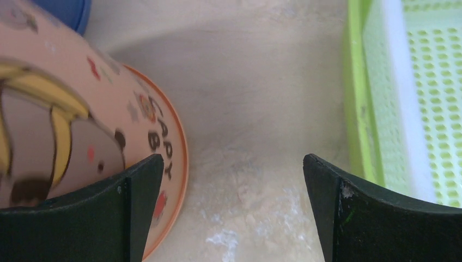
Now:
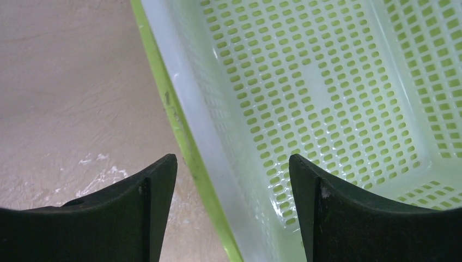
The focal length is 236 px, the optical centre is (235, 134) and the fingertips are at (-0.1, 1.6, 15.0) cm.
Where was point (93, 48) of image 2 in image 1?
[262, 52]
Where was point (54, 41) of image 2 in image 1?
[232, 38]
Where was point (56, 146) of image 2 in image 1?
[206, 126]
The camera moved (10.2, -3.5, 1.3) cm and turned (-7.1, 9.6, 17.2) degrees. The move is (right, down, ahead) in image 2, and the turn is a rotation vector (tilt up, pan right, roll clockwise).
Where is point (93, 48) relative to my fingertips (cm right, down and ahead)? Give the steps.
In image 1: (262, 52)
Lens distortion: small
With the camera's turn undone = (262, 52) rotated by (7.1, -9.6, -17.2) degrees = (192, 19)
Disparity in x = 192 - 93 = 99 px
Pixels from centre = 192 - 235 = -43 px
Depth = (focal length · move right - pixels from centre · move ahead) / disparity = (236 · 10.2 - (-43) · 1.3) / 99 = (2407.2 - (-55.9)) / 99 = 2463.1 / 99 = 24.9 cm
Right of the camera ≈ -15.2 cm
Down from the camera ≈ -9.2 cm
Offset = (right, down, depth) - fingertips = (-15.2, -9.2, 24.9) - (-0.1, 1.6, 15.0) = (-15.1, -10.8, 9.9) cm
Between the fingers? no
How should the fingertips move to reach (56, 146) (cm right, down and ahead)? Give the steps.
In image 1: (206, 126)
Lens distortion: small
With the camera's turn undone = (206, 126) rotated by (7.1, -9.6, -17.2) degrees = (159, 112)
Disparity in x = 159 - 56 = 103 px
Pixels from centre = 159 - 235 = -76 px
Depth = (focal length · move right - pixels from centre · move ahead) / disparity = (236 · 10.2 - (-76) · 1.3) / 103 = (2407.2 - (-98.8)) / 103 = 2506 / 103 = 24.3 cm
Right of the camera ≈ -18.7 cm
Down from the camera ≈ 1.2 cm
Offset = (right, down, depth) - fingertips = (-18.7, 1.2, 24.3) - (-0.1, 1.6, 15.0) = (-18.6, -0.4, 9.3) cm
Between the fingers? no
